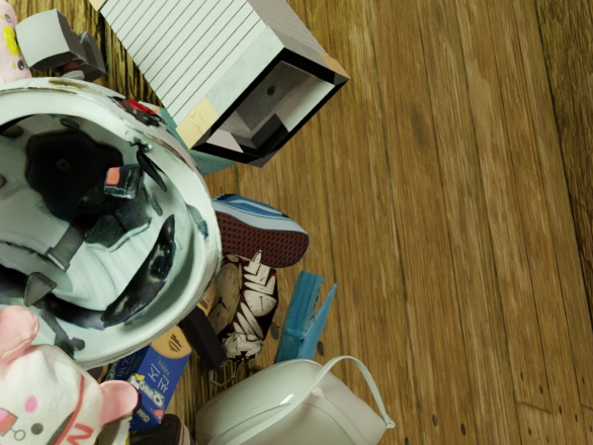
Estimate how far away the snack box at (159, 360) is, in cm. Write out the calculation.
Opposite edges: (130, 422), (224, 357)
Actual size ~ 12.1 cm
Size in the image = sqrt((224 - 130)**2 + (422 - 357)**2) = 114 px
Focal length ~ 930 px
Distance from the camera = focal length * actual size / size in the image = 930 * 12.1 / 114 = 98.7 cm
